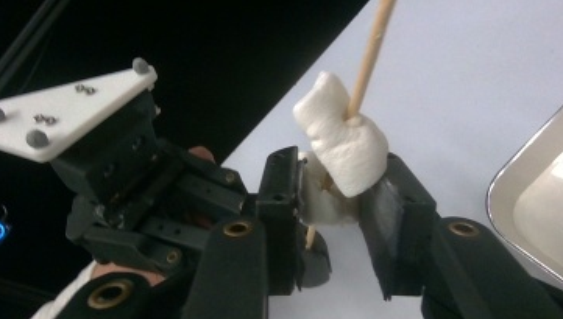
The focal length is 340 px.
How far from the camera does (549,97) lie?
7.85 inches

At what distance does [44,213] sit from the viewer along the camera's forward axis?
3.906 ft

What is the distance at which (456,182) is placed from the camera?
8.40 inches

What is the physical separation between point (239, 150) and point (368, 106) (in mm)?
211

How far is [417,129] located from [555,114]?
3.86 inches

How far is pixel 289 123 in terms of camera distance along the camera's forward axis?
415 mm

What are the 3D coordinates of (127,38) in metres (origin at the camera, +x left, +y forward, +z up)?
(0.410, 0.917, 0.324)

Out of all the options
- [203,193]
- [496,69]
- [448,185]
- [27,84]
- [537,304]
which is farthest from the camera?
[27,84]

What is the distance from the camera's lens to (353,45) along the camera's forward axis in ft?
1.352

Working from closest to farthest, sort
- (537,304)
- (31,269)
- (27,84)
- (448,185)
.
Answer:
(537,304)
(448,185)
(27,84)
(31,269)

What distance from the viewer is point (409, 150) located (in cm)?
25.6

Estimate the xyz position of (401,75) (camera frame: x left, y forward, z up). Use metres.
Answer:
(-0.114, 0.315, 0.080)

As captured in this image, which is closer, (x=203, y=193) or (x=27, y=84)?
(x=203, y=193)

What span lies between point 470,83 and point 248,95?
32.93 inches

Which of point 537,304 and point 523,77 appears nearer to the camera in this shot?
point 537,304

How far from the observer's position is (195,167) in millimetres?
189

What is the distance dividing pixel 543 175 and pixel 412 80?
0.148 m

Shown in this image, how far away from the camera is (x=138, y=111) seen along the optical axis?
0.167 meters

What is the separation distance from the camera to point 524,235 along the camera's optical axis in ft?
0.551

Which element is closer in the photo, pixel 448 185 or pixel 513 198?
pixel 513 198

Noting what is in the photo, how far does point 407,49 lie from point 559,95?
0.516 ft

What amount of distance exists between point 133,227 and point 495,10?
12.39 inches

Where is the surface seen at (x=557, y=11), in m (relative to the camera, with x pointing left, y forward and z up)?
(-0.195, 0.228, 0.105)
